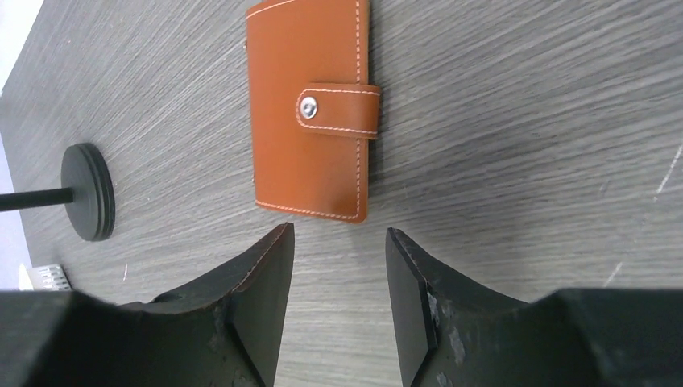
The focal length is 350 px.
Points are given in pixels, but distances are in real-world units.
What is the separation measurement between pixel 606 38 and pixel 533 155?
0.137ft

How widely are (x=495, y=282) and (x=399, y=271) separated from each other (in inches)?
2.24

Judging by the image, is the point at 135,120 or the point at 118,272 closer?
the point at 135,120

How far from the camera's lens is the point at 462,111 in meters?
0.140

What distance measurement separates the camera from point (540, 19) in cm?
12.0

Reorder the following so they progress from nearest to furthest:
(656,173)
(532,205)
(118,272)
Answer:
1. (656,173)
2. (532,205)
3. (118,272)

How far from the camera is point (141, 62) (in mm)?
287

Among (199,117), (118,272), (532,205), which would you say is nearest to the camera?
(532,205)

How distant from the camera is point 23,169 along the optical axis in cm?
56.2

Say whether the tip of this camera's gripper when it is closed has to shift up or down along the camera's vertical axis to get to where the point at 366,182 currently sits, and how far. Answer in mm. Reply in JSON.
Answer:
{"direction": "up", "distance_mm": 22}

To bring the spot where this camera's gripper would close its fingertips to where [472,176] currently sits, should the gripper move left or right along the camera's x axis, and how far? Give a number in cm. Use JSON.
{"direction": "right", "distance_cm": 5.5}

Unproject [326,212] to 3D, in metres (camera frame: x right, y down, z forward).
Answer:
(-0.008, 0.008, 0.168)

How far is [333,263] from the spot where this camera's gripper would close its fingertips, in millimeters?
47

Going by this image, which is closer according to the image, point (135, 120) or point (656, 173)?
point (656, 173)

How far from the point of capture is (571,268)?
124 millimetres

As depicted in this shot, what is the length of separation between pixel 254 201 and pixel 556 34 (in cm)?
17.8

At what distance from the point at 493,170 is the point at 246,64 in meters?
0.157

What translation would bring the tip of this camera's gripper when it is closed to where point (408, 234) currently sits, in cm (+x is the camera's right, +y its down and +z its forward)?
(3.3, 0.1, 1.2)

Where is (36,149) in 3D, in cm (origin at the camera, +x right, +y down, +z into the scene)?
(-44.6, -6.6, 50.1)

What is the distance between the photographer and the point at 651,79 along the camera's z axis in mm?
105

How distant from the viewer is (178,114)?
0.264 m

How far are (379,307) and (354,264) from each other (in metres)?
0.025

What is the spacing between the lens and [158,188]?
29.8 cm

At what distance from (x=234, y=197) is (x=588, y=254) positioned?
0.198 m

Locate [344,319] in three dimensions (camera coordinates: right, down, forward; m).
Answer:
(0.000, 0.069, 0.192)

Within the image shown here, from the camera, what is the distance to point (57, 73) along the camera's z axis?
0.407m
